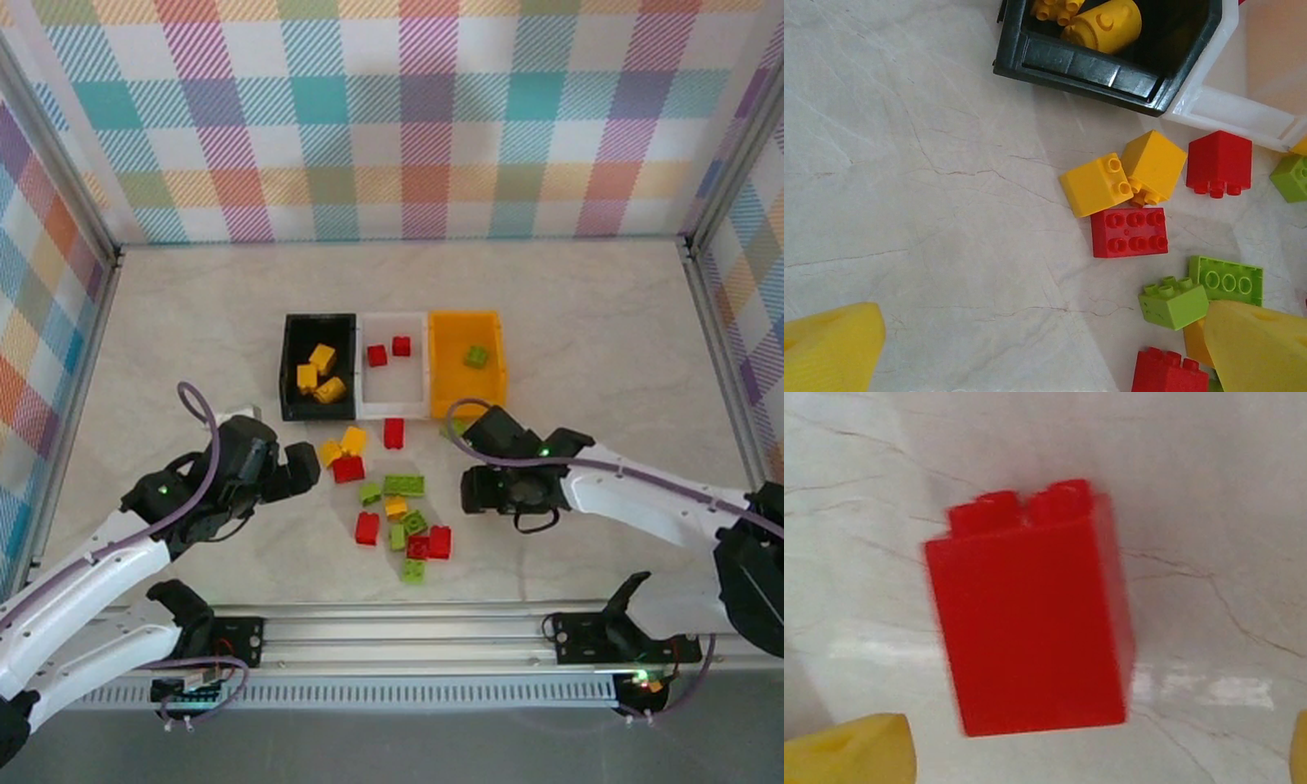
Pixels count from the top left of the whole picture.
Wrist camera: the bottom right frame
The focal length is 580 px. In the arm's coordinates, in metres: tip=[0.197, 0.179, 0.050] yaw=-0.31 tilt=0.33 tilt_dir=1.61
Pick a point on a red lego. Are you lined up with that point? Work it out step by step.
Red lego: pixel (1033, 607)
Where the gripper would land: (1108, 705)
Offset right in the image ≈ -0.013 m
Offset up in the image ≈ 0.018 m
Image right, in the arm's axes = (cos(yaw), sin(yaw)) = (cos(-0.31), sin(-0.31)) = (0.952, -0.305)
Image up, in the arm's axes = (-sin(yaw), cos(yaw)) = (0.305, 0.952)
Move = offset right × image right + offset up × image up = -0.013 × (0.952, -0.305) + 0.018 × (0.305, 0.952) = (-0.007, 0.021) m
Goal = tip + move = (0.197, 0.179) + (-0.007, 0.021) = (0.190, 0.200) m
Length of the move = √((-0.007)² + 0.021²) = 0.022 m
Lined up (within 0.02 m)? 0.022 ≥ 0.02, so no
